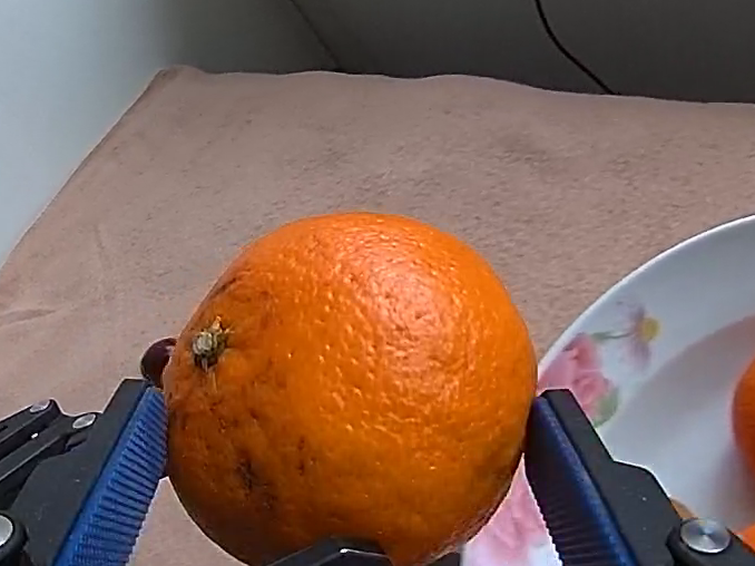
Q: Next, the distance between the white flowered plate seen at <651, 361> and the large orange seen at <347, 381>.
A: about 119 mm
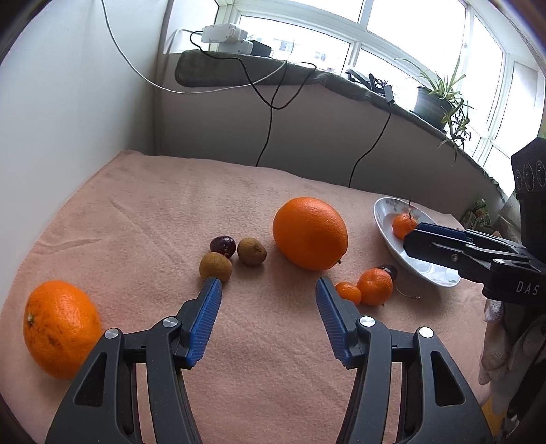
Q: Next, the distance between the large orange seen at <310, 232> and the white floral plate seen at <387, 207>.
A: about 201 mm
